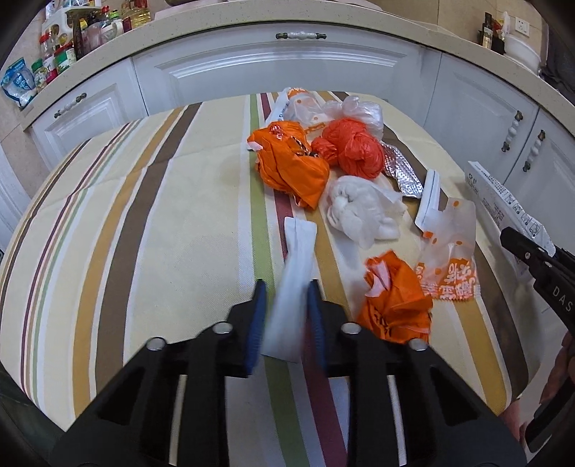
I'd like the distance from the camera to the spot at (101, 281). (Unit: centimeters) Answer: ~13.0 centimeters
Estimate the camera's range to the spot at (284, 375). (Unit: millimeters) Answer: ~100 millimeters
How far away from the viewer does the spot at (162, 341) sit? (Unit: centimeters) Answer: ~6.5 centimeters
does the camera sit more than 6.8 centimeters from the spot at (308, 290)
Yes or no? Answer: Yes
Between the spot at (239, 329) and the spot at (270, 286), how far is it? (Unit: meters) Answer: ~0.053 meters
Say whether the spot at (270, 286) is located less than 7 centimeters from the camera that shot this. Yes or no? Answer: No
